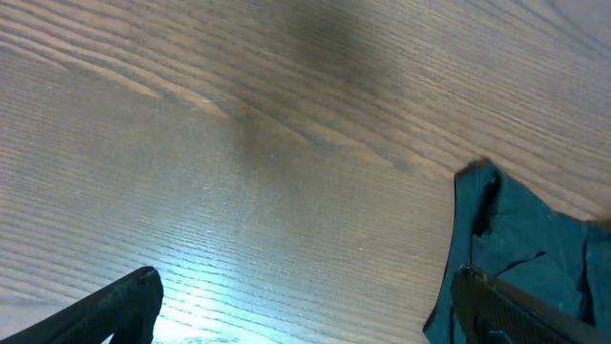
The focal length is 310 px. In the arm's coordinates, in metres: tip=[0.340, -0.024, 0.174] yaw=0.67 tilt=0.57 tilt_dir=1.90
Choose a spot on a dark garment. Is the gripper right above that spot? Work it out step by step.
Dark garment: at (544, 249)
Spot straight below the gripper: (263, 226)
Gap right in the picture: about 0.297 m
Gap up in the picture: about -0.028 m
Picture right, in the arm's axes = (cos(yaw), sin(yaw)) = (cos(0.67), sin(0.67)) = (0.784, 0.621)
Picture up, in the arm's axes = (-sin(yaw), cos(yaw)) = (-0.621, 0.784)
Move = gap right * picture right + gap up * picture up = 0.297 * (0.784, 0.621) + (-0.028) * (-0.621, 0.784) = (0.250, 0.162) m
New position = tip + move = (0.340, -0.024) + (0.250, 0.162) = (0.590, 0.138) m
Distance to move = sqrt(0.250^2 + 0.162^2) = 0.298 m
Lined up (within 0.02 m)? 0.298 >= 0.02, so no
